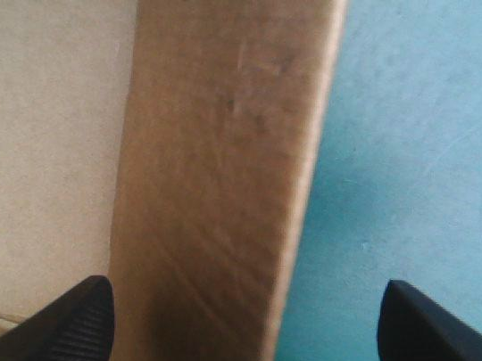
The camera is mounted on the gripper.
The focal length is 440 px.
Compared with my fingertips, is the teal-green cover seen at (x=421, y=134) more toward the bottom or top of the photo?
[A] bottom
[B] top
[B]
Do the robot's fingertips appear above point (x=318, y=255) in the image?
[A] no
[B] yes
[A]
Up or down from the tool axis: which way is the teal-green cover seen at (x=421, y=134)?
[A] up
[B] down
[A]
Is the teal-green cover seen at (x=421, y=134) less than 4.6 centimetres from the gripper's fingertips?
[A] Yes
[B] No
[B]
